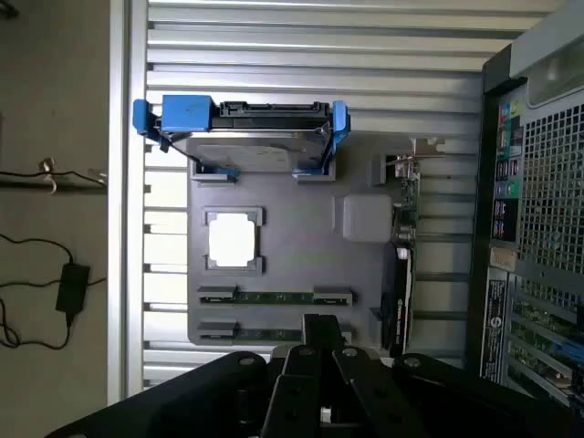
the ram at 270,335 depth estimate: 0.350m
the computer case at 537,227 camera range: 0.273m
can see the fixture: yes
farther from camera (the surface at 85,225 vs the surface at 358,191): the surface at 85,225
